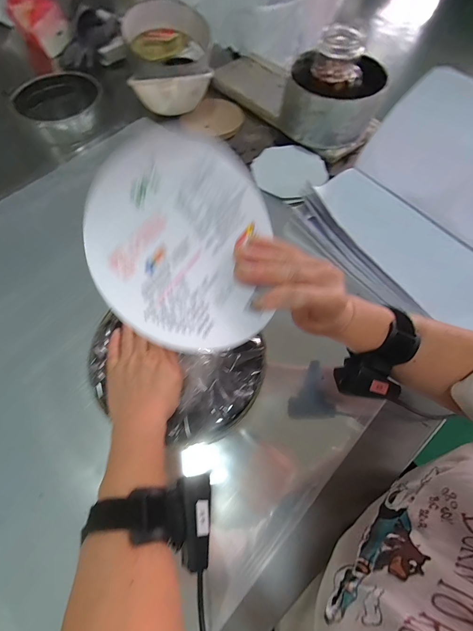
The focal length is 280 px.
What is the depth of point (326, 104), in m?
0.490
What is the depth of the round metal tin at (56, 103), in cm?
63.1
